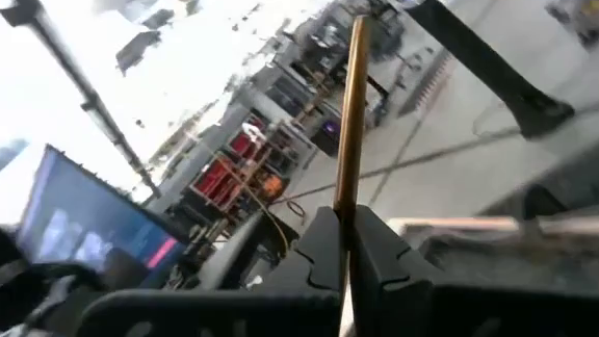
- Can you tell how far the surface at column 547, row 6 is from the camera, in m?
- About 2.347 m.
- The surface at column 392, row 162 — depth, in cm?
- About 321.9 cm.
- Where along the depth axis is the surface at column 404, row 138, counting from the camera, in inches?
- About 133.0 in.
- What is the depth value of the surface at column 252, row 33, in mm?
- About 4745 mm.
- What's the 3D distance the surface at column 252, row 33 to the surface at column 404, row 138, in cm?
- About 271.1 cm.
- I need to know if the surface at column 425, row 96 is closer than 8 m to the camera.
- Yes.
